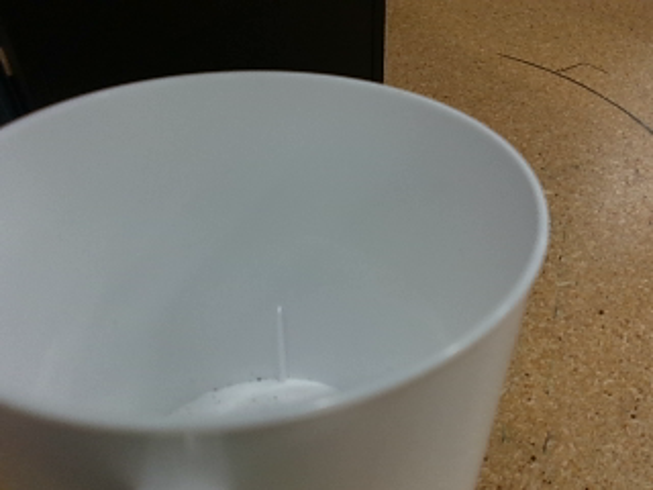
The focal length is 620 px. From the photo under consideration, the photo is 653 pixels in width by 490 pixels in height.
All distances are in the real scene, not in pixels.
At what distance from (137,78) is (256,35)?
1.55 inches

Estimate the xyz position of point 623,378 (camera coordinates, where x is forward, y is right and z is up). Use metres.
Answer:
(0.217, 0.099, -0.046)

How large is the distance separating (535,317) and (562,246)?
4.5 cm

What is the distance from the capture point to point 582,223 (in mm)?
277

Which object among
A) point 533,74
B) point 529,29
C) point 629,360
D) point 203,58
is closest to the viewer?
point 203,58

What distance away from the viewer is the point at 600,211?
283mm

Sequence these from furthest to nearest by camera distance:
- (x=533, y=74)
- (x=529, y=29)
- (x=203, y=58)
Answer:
(x=529, y=29) > (x=533, y=74) > (x=203, y=58)

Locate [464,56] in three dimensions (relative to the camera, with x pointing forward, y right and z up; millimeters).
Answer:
(397, 81, 119)

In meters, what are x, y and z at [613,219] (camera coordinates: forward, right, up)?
(0.279, 0.122, 0.011)

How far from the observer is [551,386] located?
0.702 feet

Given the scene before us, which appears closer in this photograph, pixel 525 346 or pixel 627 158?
pixel 525 346

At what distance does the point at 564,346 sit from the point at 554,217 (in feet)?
0.242

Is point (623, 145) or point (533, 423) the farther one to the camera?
point (623, 145)

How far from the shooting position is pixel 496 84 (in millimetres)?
370

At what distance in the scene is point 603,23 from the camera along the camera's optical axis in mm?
429

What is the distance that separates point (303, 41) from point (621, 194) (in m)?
0.171

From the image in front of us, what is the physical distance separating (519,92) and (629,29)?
122 mm

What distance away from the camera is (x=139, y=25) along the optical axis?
18.2 cm

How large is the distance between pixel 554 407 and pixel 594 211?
0.363 feet

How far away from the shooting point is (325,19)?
20.9cm

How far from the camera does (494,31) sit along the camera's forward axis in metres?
0.422

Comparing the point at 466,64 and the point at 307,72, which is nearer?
the point at 307,72

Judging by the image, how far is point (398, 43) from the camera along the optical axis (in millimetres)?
411
